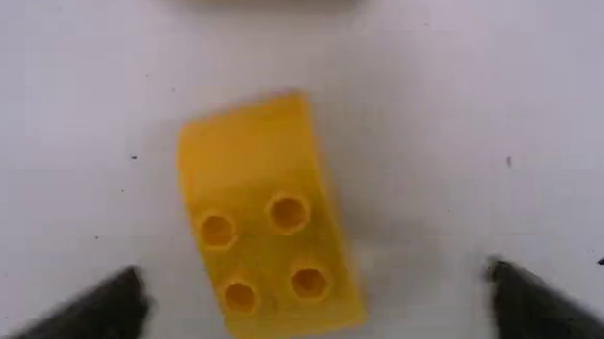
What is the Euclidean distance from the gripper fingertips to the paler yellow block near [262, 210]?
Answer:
Approximately 2 centimetres.
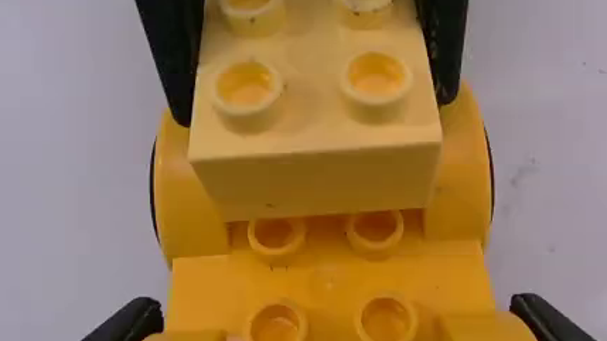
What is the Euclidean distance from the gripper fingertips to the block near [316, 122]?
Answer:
Approximately 4 centimetres.
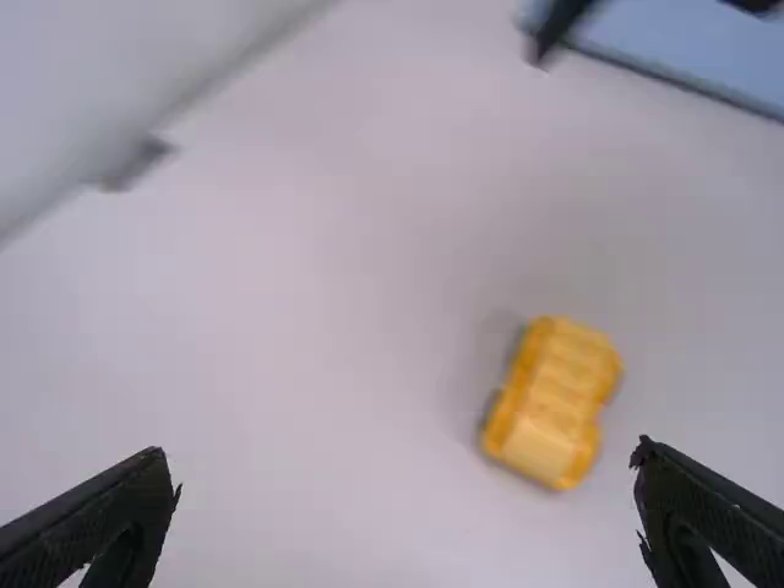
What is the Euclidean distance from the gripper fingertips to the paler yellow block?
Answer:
Approximately 18 centimetres.
